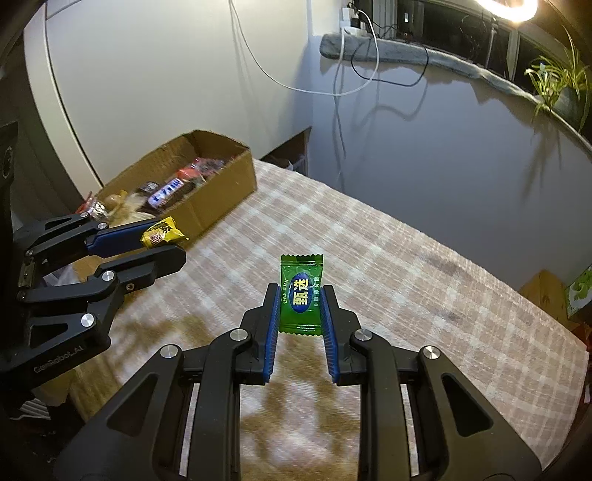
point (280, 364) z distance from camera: 17 cm
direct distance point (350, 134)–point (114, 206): 65 cm
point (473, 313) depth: 17 cm
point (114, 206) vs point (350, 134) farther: point (350, 134)
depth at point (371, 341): 7 cm
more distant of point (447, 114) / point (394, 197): point (394, 197)
